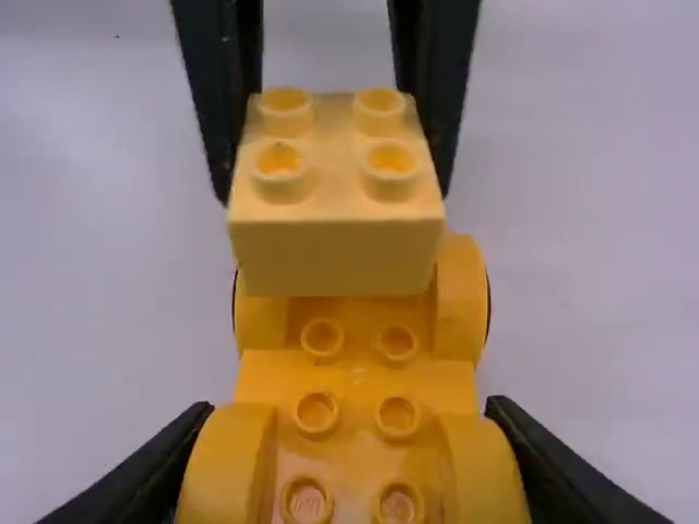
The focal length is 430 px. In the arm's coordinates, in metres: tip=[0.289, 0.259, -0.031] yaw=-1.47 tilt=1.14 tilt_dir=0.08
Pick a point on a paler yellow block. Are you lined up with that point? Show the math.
Paler yellow block: at (335, 207)
Spot straight below the gripper: (353, 423)
Offset right in the image ≈ -0.004 m
Offset up in the image ≈ 0.013 m
Image right, in the arm's axes = (cos(yaw), sin(yaw)) = (cos(-1.47), sin(-1.47)) = (0.101, -0.995)
Image up, in the arm's axes = (-sin(yaw), cos(yaw)) = (0.995, 0.101)
Move = offset right * image right + offset up * image up = -0.004 * (0.101, -0.995) + 0.013 * (0.995, 0.101) = (0.013, 0.005) m
Goal = tip + move = (0.289, 0.259) + (0.013, 0.005) = (0.302, 0.264) m
Distance to move = sqrt(0.013^2 + 0.005^2) = 0.014 m
Lined up (within 0.02 m)? 0.014 < 0.02, so yes
